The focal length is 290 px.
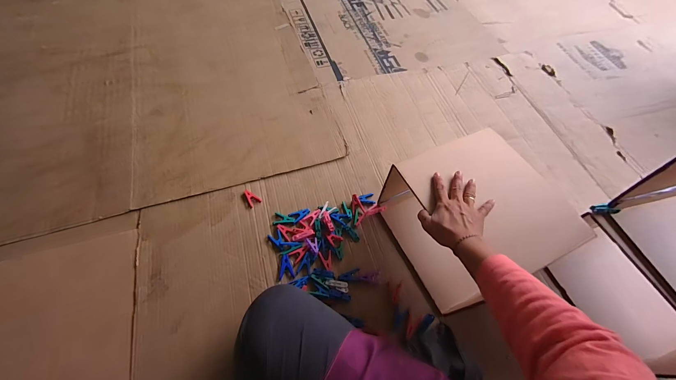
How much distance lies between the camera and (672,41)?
3.771ft

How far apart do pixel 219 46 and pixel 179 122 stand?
0.37m

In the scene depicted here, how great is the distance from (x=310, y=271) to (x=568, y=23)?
1.45m

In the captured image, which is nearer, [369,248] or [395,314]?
[395,314]

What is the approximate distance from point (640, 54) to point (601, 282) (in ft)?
3.35

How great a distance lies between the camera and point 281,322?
0.47m

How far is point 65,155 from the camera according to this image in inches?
29.67

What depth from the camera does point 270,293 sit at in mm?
498

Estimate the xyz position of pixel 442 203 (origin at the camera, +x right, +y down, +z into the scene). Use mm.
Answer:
(183, 24, 506)

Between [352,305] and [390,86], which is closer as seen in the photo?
[352,305]

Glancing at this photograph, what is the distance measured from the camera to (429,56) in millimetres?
1068

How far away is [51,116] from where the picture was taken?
84.5cm

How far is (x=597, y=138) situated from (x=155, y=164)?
1295 millimetres

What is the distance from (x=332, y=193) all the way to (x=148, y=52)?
0.86 metres

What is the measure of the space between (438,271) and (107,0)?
156.1 centimetres

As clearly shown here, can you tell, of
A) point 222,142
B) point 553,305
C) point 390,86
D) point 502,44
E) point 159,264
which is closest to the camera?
point 553,305

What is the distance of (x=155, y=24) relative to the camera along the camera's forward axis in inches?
42.95

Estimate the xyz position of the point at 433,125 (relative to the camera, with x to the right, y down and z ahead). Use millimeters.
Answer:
(300, -202, 901)

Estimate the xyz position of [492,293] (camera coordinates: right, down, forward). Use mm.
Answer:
(212, 142, 394)

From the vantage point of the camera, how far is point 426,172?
0.58 meters

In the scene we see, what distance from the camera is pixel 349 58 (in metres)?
1.04

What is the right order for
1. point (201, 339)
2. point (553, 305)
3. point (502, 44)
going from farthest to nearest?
point (502, 44) > point (201, 339) > point (553, 305)
